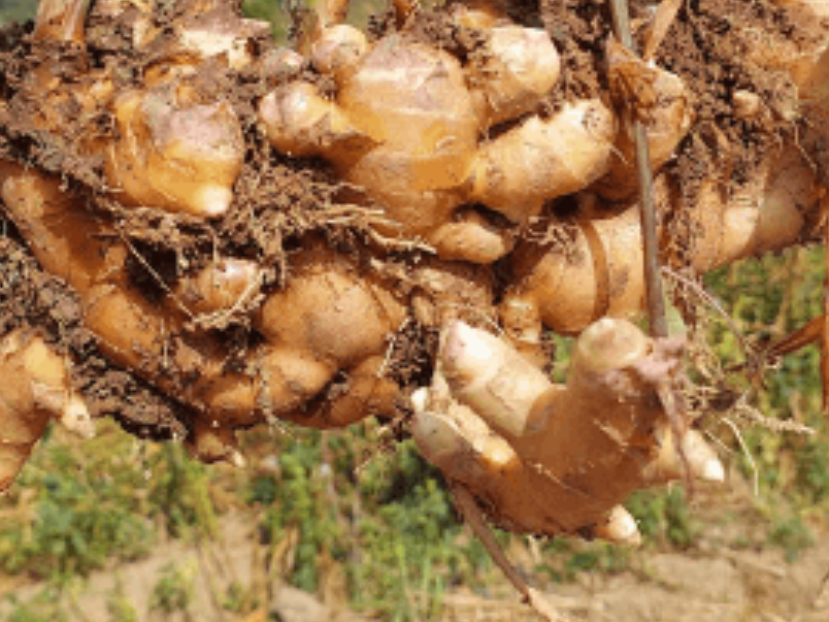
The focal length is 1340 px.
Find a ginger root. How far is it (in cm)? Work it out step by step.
Pixel: (558, 428)
Opposite edges: (416, 413), (706, 444)
Size in pixels = sqrt((706 - 416)**2 + (444 - 413)**2) = 292 px
Physical size ~ 7.3 cm
Distance from the camera = focal length * physical size / size in pixels = 1340 * 7.3 / 292 = 33.5 cm
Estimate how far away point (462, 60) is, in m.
0.381
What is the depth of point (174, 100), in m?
0.379
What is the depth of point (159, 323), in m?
0.401
